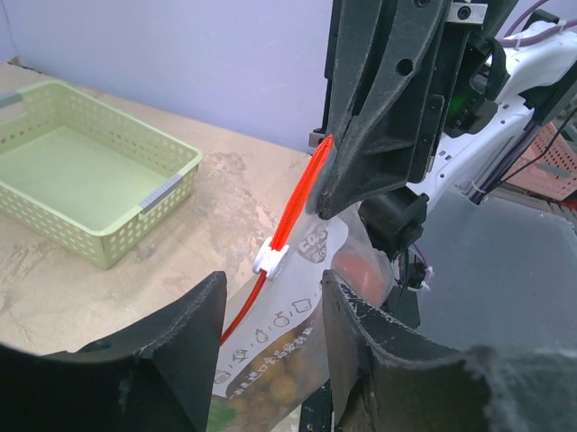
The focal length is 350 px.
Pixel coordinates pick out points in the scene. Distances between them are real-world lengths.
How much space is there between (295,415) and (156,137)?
0.437 m

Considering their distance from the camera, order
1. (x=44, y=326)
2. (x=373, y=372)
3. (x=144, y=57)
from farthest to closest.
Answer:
(x=144, y=57)
(x=44, y=326)
(x=373, y=372)

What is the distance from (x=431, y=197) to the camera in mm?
463

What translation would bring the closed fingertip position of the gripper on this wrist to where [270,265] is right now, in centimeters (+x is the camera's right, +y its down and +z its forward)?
(0.0, -0.8, -1.6)

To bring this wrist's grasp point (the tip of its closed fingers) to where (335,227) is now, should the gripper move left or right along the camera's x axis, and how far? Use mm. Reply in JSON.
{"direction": "right", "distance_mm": 30}

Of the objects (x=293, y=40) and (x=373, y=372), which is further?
(x=293, y=40)

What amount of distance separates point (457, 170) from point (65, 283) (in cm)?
51.6

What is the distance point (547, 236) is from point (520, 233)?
0.075m

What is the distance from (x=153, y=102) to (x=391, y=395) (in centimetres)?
82.8

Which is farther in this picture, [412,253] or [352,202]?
[412,253]

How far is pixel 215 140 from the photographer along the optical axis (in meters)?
0.702

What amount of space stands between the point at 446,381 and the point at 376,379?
2.1 centimetres

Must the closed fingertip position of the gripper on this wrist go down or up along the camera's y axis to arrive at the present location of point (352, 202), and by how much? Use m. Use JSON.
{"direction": "up", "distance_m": 0.033}

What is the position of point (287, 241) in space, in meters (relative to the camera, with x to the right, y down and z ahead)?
(-0.002, 0.010, 0.149)

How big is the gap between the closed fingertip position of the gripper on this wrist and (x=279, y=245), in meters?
0.021

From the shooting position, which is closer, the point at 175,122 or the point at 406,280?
the point at 406,280

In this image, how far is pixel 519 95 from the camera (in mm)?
453

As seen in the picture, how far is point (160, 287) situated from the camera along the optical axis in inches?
17.78

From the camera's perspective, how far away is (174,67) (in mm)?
706

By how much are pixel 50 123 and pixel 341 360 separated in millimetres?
671

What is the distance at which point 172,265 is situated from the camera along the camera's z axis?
0.478 metres

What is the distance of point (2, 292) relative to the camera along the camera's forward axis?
39.6 centimetres

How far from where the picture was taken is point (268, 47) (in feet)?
2.149

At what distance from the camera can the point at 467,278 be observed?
0.600 m

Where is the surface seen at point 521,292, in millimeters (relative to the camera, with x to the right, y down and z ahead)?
(404, 129, 612)

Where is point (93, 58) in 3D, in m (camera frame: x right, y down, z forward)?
(-0.413, -0.333, 0.716)

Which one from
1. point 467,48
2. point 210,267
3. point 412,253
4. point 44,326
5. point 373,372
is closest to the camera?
point 373,372
